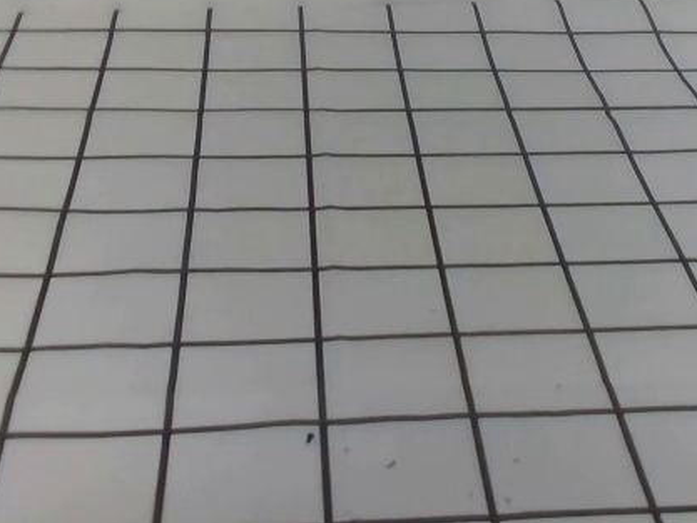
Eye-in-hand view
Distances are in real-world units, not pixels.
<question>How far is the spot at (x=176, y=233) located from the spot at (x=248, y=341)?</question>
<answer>7.2 centimeters</answer>
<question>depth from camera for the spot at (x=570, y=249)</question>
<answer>40.3 centimeters</answer>
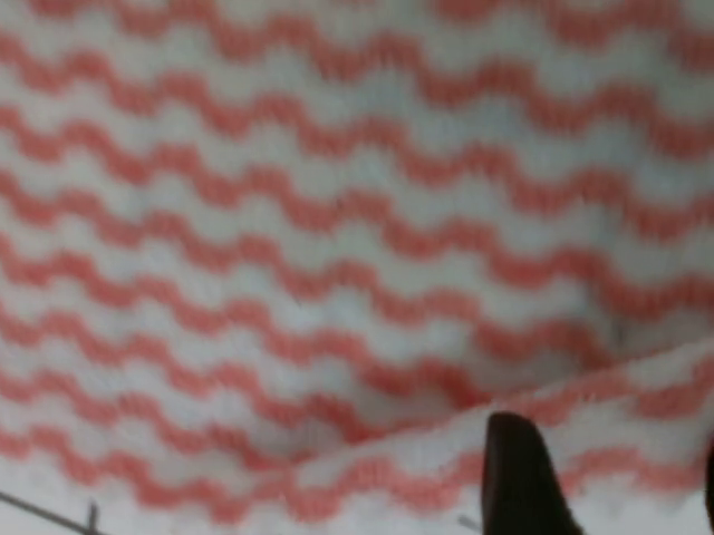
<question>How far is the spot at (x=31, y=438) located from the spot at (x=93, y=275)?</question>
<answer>4.7 centimeters</answer>
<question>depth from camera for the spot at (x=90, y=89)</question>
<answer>14.9 centimeters</answer>
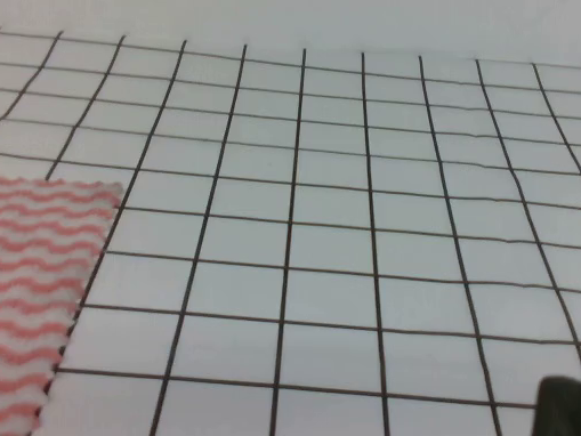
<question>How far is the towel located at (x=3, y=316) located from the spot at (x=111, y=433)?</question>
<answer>8.7 centimeters</answer>
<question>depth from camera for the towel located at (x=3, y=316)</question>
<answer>34.8 centimeters</answer>
